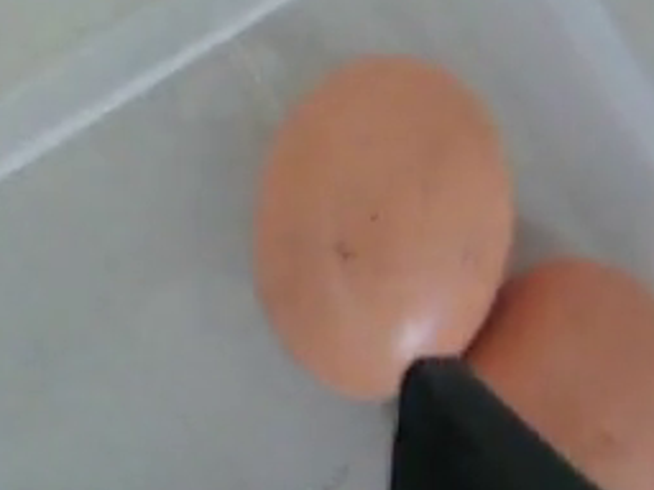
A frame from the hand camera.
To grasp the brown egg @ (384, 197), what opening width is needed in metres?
0.040
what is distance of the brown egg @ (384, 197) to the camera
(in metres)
0.195
